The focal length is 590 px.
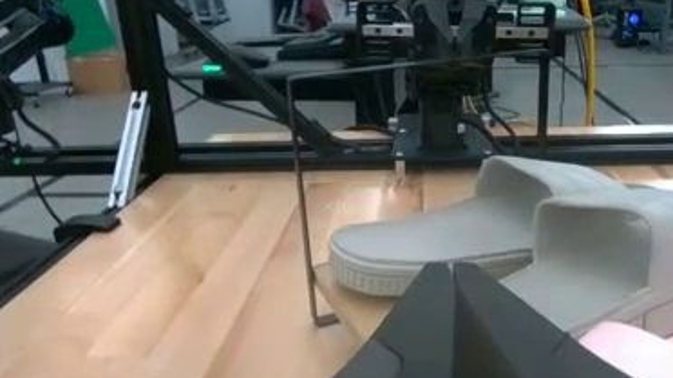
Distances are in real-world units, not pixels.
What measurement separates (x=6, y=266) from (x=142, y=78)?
28.2 centimetres

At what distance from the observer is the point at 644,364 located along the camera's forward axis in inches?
7.64

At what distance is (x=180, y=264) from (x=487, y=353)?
495mm

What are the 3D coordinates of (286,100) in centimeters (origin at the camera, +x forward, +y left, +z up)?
(73.1, 5.9, 10.9)

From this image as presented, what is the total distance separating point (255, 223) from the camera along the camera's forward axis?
615 mm

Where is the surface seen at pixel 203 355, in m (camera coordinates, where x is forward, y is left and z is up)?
(0.412, 0.089, -0.113)

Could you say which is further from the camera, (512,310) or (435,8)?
(435,8)

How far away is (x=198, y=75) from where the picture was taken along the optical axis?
2.647 ft

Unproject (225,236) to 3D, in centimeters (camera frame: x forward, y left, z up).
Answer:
(59.3, 10.8, -4.6)

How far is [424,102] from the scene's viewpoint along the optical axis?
2.392ft

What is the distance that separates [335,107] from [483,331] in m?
1.061

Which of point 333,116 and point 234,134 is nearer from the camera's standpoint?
point 234,134

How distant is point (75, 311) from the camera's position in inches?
18.96

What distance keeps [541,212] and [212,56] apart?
0.501 m

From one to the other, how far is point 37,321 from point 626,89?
513.3 cm

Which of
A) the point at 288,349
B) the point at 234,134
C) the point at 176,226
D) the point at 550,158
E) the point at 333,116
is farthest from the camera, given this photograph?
the point at 333,116

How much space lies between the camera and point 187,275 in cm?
52.3

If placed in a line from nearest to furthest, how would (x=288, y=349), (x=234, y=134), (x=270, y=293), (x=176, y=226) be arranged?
(x=288, y=349), (x=270, y=293), (x=176, y=226), (x=234, y=134)

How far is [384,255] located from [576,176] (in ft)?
0.462

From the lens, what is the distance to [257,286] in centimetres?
49.5

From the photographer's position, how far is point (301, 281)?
0.495 meters

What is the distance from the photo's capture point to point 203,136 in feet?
3.102

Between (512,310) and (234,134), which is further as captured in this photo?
(234,134)
